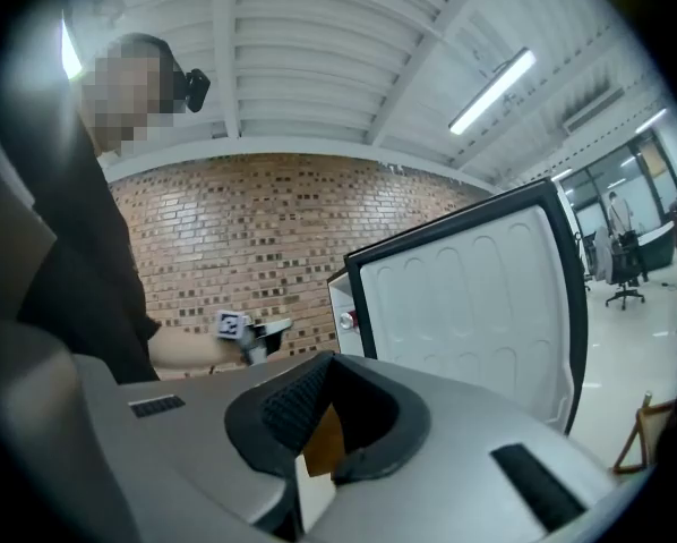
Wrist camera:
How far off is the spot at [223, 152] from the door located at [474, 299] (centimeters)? Roughly 191.8 centimeters.
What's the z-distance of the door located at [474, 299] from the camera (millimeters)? It's about 234 millimeters away.
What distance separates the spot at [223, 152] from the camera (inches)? 45.7 inches.
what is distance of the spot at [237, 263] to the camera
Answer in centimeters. Approximately 106.8 centimeters.
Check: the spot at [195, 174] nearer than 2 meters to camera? Yes
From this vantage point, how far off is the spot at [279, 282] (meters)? 1.134 meters or so.
